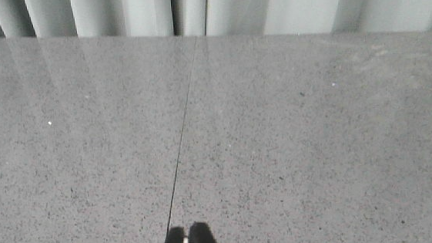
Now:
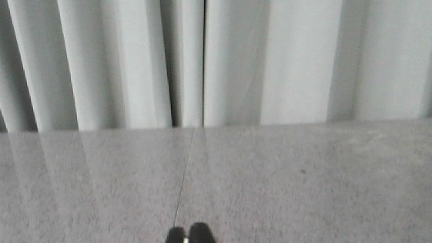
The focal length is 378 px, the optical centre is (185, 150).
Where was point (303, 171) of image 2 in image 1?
[302, 94]
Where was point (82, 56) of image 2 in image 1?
out of view
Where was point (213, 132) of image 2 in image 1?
[216, 43]
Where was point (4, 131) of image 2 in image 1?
[2, 36]
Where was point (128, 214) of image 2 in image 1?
[137, 139]
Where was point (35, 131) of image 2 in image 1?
[33, 37]
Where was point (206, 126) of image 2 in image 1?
[209, 35]
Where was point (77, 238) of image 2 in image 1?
[93, 162]
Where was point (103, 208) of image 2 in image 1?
[113, 131]
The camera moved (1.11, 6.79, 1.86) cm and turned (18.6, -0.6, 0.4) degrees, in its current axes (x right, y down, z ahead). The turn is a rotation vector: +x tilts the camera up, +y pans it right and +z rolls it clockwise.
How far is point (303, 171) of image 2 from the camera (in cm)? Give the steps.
In image 1: (302, 94)
Lens distortion: small
With the camera's turn undone = (302, 94) rotated by (-18.6, 0.6, -0.4) degrees = (307, 217)
Shift in y = 217 − 171 = 46 px
Pixels from centre = 217 − 150 = 67 px
Depth = (focal length × move down − pixels from centre × move ahead) / shift = (378 × 6.79 − 67 × 1.86) / 46 = (2566.62 − 124.62) / 46 = 2442 / 46 = 53.1 cm
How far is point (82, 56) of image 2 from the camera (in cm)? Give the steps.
In image 1: out of view, so can't triangulate
Depth by eye ≈ 69.3 cm
